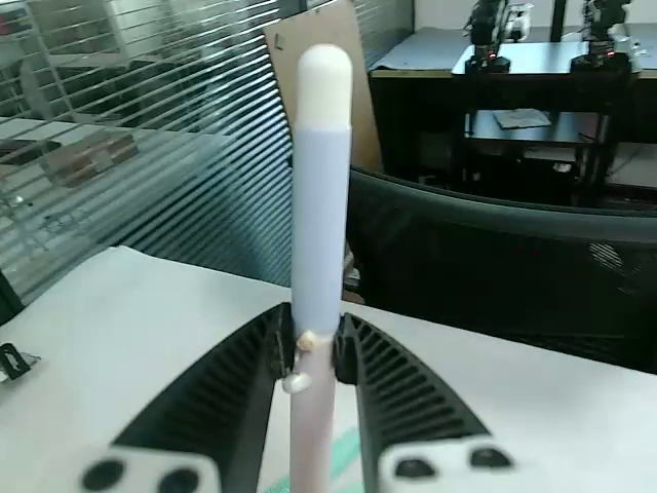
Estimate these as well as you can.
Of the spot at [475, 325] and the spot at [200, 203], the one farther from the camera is the spot at [200, 203].
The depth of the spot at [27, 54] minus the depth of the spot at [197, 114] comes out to -27.4 centimeters.
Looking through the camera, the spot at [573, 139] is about 109.6 centimeters away.
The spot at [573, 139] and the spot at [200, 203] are 87.1 centimeters apart.
